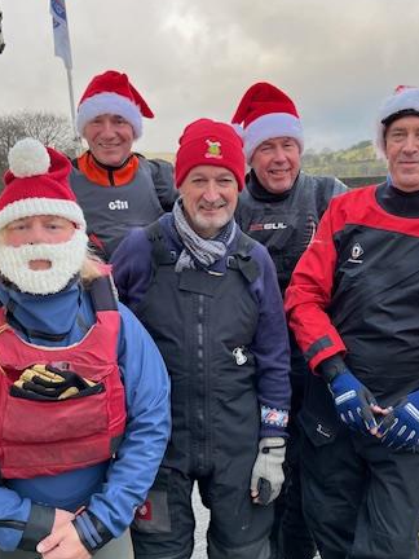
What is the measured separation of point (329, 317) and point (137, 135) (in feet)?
5.40

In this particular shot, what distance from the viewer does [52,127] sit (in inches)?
1867

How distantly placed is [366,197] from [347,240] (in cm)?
18

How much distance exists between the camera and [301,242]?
8.48 feet

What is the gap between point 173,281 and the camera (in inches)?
81.5

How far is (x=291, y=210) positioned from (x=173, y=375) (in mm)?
1011

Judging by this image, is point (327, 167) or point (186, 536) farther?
point (327, 167)

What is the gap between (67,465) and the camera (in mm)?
1694

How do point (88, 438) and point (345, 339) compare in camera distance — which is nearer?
point (88, 438)

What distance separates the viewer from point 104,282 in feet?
6.15

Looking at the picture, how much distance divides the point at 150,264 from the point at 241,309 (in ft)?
1.23

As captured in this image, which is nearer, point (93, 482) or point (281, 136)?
point (93, 482)

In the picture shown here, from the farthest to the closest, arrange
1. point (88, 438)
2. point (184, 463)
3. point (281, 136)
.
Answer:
point (281, 136), point (184, 463), point (88, 438)

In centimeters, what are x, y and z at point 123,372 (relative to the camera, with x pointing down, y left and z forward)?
(30, 28, 180)

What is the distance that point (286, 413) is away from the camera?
2.15m

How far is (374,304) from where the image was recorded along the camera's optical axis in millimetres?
1996

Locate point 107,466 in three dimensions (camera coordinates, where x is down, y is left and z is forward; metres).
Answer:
(0.62, 0.34, 1.85)

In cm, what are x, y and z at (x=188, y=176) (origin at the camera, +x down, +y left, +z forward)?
(-38, 8, 214)

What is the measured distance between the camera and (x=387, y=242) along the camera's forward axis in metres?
2.00

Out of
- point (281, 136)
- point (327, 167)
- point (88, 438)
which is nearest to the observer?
point (88, 438)

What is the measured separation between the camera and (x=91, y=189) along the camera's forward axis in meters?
2.83

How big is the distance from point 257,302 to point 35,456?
0.95m

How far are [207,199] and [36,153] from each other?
1.99 ft
